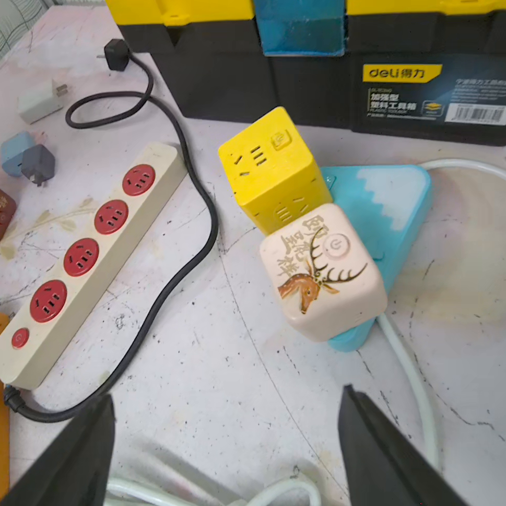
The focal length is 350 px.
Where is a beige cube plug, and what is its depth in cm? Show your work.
Location: (319, 265)
Edge pixels: (276, 297), (367, 251)
Size in the image = √((367 - 276)² + (297 - 251)²) = 102 px
True size ≈ 5.5 cm
Distance from the camera = focal length × true size / size in the image = 350 × 5.5 / 102 = 18.9 cm
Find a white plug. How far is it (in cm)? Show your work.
Location: (40, 101)
Edge pixels: (18, 112), (67, 86)
Size in the image = √((67 - 18)² + (112 - 86)²) = 55 px
True size ≈ 8.1 cm
Distance from the camera = focal length × true size / size in the image = 350 × 8.1 / 55 = 51.5 cm
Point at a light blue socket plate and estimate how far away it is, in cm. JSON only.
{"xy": [381, 195], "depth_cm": 25.9}
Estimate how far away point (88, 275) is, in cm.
32.1
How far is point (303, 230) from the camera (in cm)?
21.0
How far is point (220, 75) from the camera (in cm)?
34.4
